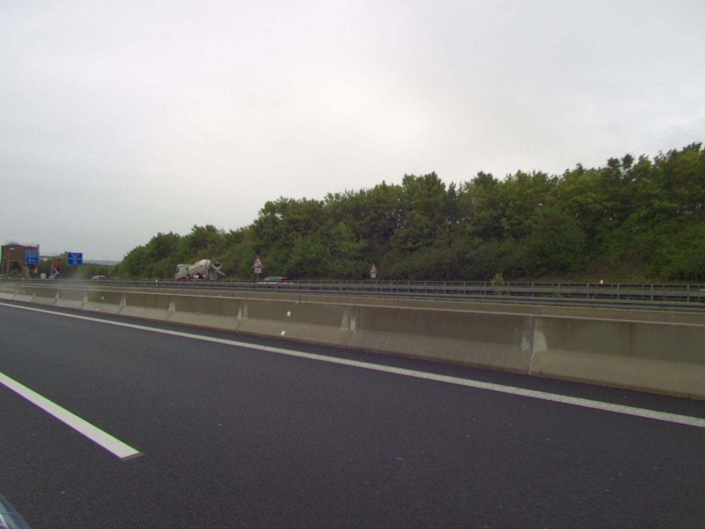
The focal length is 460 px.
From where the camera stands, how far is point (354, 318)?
28.7 ft

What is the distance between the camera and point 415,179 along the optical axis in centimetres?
6323

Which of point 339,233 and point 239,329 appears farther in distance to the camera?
point 339,233

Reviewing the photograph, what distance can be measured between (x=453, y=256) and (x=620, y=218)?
1555 cm

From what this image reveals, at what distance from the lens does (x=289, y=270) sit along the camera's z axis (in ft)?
215

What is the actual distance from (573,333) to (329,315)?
459cm

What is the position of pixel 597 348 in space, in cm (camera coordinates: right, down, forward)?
(315, 105, 593)

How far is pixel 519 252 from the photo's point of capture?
4376 centimetres

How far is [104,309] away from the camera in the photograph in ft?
55.1

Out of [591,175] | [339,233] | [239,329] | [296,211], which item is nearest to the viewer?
[239,329]

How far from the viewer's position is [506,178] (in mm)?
53189

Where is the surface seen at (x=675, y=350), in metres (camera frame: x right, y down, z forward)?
(3.80, 0.98, 5.42)

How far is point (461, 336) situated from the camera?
7285 millimetres

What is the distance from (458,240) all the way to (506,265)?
6611mm

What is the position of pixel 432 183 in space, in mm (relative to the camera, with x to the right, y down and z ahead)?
(10277, -10206, 59619)

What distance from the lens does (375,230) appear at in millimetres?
58972

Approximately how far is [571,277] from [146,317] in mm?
37364

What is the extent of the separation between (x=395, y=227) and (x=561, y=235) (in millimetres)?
21584

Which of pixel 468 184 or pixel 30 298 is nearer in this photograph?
pixel 30 298

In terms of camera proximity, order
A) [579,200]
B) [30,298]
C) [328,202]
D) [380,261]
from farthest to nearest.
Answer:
[328,202] > [380,261] > [579,200] > [30,298]

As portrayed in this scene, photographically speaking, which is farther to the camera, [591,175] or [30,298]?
[591,175]

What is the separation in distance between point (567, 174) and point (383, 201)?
71.7 feet

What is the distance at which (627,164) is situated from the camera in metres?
42.1
